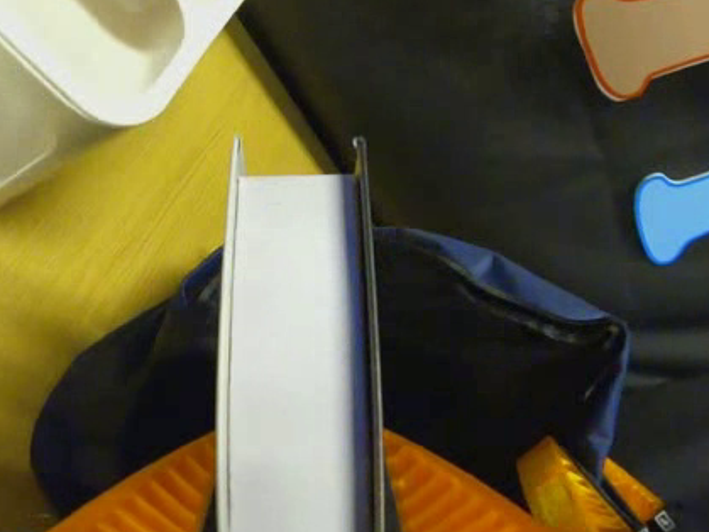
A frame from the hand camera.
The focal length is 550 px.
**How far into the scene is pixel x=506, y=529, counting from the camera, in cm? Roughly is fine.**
Close to 10 centimetres.

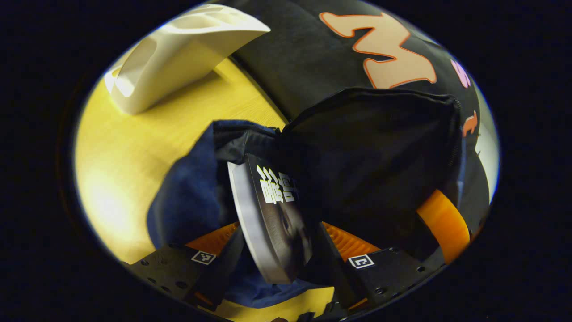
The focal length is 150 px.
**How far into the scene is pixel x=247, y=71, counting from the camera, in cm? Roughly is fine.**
Close to 37 centimetres.

